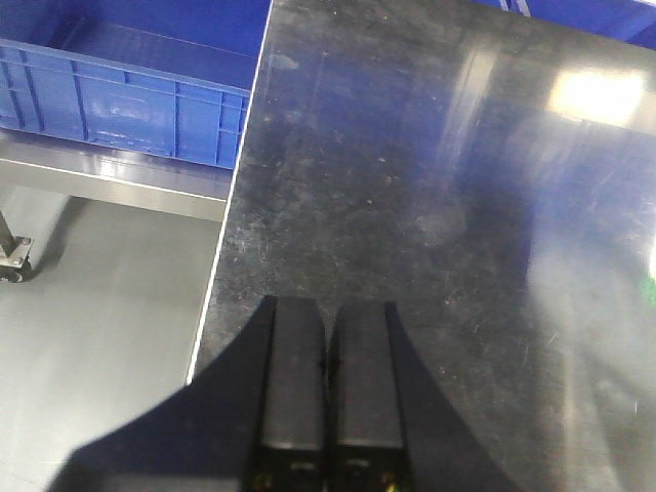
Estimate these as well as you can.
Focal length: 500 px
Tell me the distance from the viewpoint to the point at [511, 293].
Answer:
approximately 28.6 centimeters
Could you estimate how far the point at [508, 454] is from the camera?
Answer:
approximately 23.1 centimeters
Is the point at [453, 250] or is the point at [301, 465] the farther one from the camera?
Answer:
the point at [453, 250]
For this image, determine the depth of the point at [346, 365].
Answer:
approximately 9.3 centimeters
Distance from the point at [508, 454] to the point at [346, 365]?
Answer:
approximately 17.9 centimeters
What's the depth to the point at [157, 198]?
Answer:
approximately 78.4 centimeters
